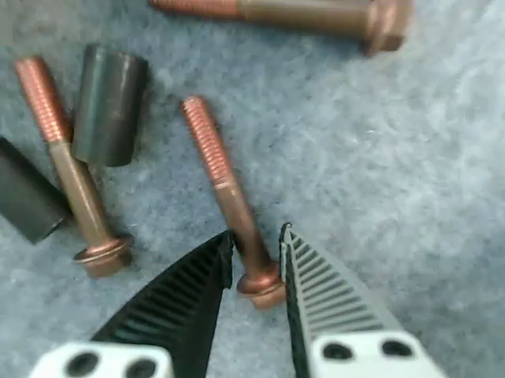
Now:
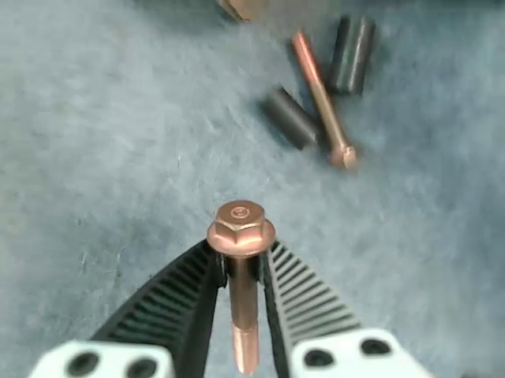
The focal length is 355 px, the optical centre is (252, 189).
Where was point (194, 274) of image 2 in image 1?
on the gripper
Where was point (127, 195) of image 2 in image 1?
out of view
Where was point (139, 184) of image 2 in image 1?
out of view
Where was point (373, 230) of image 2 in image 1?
hidden
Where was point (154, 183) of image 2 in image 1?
out of view
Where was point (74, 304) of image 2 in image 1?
out of view
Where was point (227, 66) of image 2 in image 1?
out of view
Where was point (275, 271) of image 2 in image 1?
on the gripper
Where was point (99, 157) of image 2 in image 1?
out of view
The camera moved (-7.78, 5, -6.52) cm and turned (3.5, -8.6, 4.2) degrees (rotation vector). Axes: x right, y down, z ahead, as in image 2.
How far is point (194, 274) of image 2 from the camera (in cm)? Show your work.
Match in image 1: it moves with the camera, so can't triangulate
Estimated depth ≈ 10.7 cm
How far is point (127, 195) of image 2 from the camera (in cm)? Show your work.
Match in image 1: out of view, so can't triangulate
Estimated depth ≈ 23.5 cm
